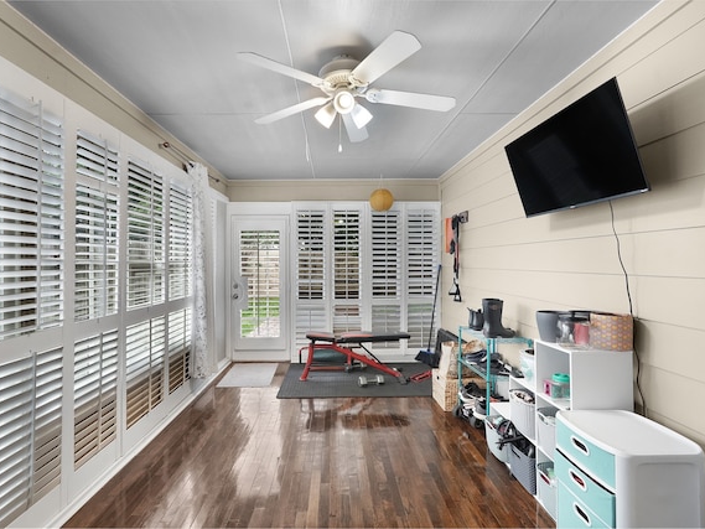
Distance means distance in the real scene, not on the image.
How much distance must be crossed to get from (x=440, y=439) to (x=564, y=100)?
2.59 metres

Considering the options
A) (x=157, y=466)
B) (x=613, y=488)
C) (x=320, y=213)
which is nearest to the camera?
(x=613, y=488)

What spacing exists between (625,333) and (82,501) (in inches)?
122

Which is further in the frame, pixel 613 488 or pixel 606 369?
pixel 606 369

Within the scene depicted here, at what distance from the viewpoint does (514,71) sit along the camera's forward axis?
2314 mm

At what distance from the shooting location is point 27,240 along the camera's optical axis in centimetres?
165

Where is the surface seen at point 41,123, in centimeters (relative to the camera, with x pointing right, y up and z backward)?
(-153, 70, -175)

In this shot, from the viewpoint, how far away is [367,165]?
441 cm

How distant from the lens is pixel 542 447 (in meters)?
2.15

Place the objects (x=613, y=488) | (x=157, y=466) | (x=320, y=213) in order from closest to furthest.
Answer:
(x=613, y=488)
(x=157, y=466)
(x=320, y=213)

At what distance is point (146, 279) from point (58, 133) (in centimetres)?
124

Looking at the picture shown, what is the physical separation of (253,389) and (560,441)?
9.96 feet

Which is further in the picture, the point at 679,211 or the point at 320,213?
the point at 320,213

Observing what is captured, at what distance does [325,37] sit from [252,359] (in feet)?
13.9

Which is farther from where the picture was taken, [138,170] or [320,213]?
[320,213]

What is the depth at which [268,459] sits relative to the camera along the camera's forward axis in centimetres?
257

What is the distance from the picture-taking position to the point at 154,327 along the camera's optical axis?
291 centimetres

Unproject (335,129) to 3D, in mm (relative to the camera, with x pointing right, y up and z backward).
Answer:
(-155, 1181, -3192)

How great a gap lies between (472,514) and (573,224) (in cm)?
183

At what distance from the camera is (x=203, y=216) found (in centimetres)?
374

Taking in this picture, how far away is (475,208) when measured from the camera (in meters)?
3.95

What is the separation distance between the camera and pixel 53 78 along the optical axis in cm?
191

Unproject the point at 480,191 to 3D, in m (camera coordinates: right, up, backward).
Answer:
(1.30, 0.75, -3.79)
